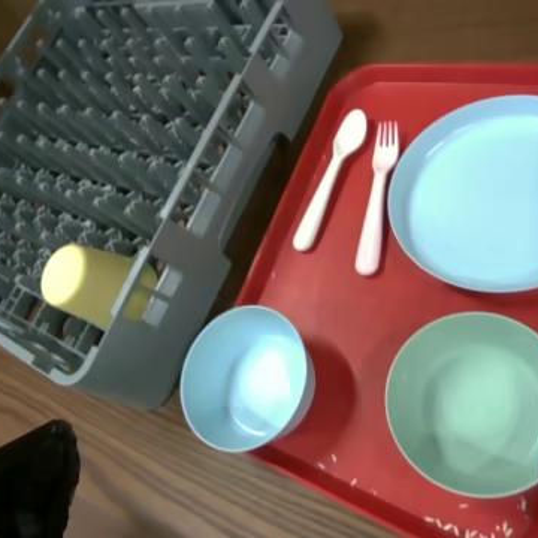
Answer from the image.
**Question:** Moving forward 8in along where it's aimed, does the hand stay short of the pale blue plate seen at column 511, row 196?
**Answer:** Yes.

**Question:** do i go right to grab the red tray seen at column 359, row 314?
**Answer:** Yes.

**Question:** For alignment with the pale blue plate seen at column 511, row 196, is a left correction of the hand required?
**Answer:** No.

**Question:** Tell me how far the end effector's fingertips are from the bowl seen at column 481, row 395. (Unit: inches)
**Answer:** 11.7in.

**Question:** would 25in of forward travel leave the gripper short of the red tray
**Answer:** No.

